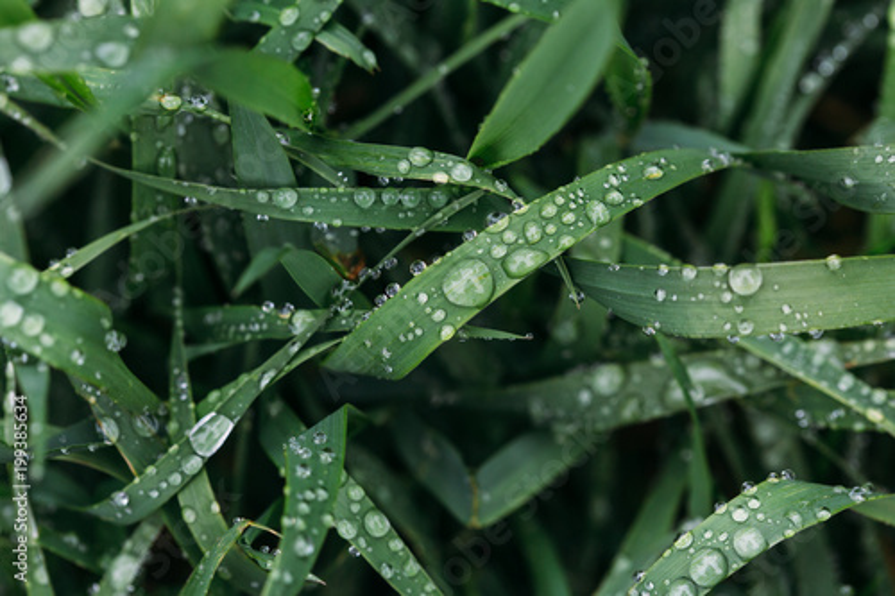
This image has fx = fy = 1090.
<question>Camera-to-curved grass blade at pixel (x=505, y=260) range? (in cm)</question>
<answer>10.5cm.</answer>
